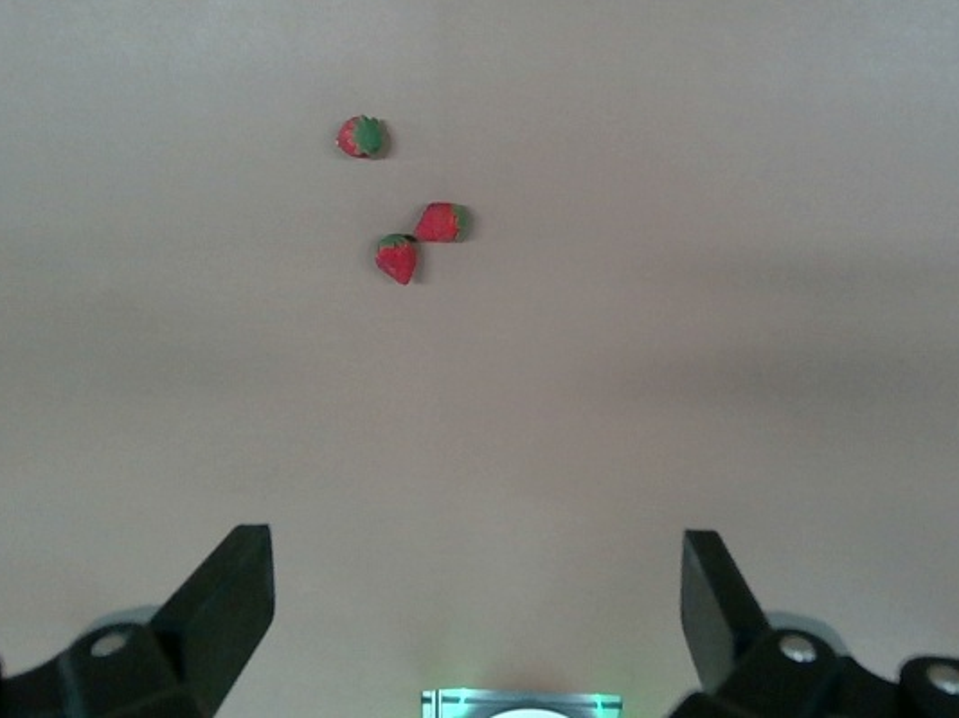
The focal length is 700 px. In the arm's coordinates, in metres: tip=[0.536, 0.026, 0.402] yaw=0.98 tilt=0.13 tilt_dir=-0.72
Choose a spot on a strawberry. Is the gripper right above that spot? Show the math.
Strawberry: pixel (394, 258)
Spot straight below the gripper: (519, 242)
Gap right in the image ≈ -0.094 m
Gap up in the image ≈ -0.007 m
Image right, in the arm's axes = (cos(yaw), sin(yaw)) = (cos(0.98), sin(0.98)) = (0.557, 0.830)
Image up, in the arm's axes = (-sin(yaw), cos(yaw)) = (-0.830, 0.557)
Move = gap right × image right + gap up × image up = -0.094 × (0.557, 0.830) + (-0.007) × (-0.830, 0.557) = (-0.047, -0.082) m
Goal = tip + move = (0.536, 0.026) + (-0.047, -0.082) = (0.489, -0.056) m
Distance to move = √((-0.047)² + (-0.082)²) = 0.095 m
Lined up (within 0.02 m)? 0.095 ≥ 0.02, so no
